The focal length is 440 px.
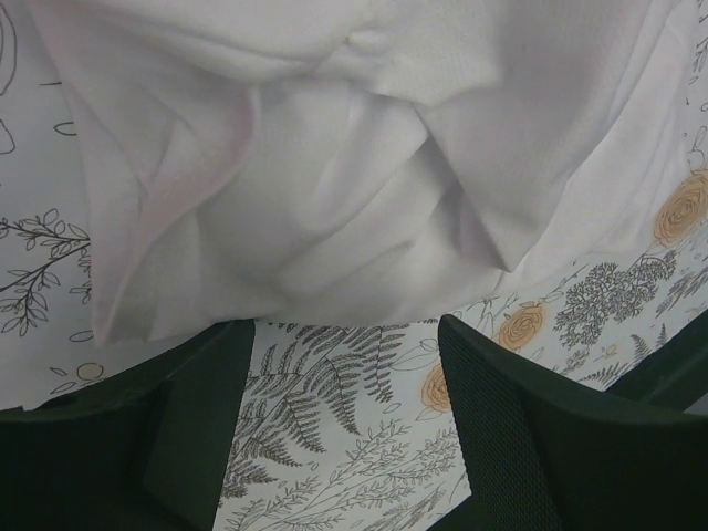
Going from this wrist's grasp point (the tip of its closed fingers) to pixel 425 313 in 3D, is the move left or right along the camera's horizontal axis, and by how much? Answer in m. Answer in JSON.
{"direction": "right", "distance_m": 0.033}

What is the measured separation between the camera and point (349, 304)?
0.155 metres

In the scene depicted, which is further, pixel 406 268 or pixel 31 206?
pixel 406 268

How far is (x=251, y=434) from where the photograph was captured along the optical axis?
7.07 inches

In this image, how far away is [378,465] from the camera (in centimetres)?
22.5

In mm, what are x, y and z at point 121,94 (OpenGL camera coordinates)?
(-55, 43, -105)

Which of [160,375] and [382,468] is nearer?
[160,375]

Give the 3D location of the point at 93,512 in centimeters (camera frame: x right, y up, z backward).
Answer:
(-3.7, -3.6, -6.3)

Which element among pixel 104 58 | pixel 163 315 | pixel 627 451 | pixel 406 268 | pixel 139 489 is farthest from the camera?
pixel 406 268

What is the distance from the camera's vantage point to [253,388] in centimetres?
16.8

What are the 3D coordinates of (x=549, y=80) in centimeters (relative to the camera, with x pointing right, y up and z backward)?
(4.9, 4.5, -10.3)

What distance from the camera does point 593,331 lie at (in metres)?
0.244

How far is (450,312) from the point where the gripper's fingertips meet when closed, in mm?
63

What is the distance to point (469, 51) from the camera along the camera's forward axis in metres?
0.108

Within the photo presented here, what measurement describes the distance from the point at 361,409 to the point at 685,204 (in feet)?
0.635

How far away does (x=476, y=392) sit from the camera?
10.2cm

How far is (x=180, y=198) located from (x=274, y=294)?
4.4 cm

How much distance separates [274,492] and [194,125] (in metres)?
0.170

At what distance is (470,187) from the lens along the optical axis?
0.423ft

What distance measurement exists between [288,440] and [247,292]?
0.279ft

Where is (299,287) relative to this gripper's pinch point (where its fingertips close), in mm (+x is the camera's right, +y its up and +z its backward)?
(-14, 12, 7)

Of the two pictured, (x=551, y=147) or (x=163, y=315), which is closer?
(x=551, y=147)

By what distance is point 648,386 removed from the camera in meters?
0.311

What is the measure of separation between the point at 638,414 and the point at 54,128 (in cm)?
13.4

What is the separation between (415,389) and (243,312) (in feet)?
0.334

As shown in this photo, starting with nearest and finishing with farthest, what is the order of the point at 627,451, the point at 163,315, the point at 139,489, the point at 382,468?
the point at 627,451 < the point at 139,489 < the point at 163,315 < the point at 382,468

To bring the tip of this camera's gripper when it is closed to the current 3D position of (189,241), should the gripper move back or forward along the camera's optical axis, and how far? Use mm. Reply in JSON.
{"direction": "back", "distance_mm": 24}
